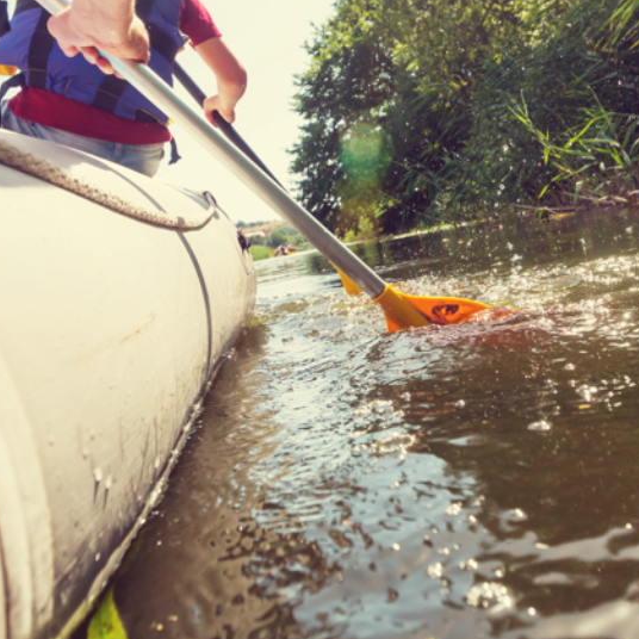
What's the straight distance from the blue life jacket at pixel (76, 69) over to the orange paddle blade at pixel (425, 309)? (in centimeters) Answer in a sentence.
The blue life jacket at pixel (76, 69) and the orange paddle blade at pixel (425, 309) sit about 70.4 centimeters from each other.

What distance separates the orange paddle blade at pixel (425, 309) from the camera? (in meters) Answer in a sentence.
Along the camera's viewing axis, the orange paddle blade at pixel (425, 309) is 1.385 meters out.

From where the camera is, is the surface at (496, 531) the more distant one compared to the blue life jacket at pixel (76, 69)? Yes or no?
No

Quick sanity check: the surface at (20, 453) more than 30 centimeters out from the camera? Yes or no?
Yes

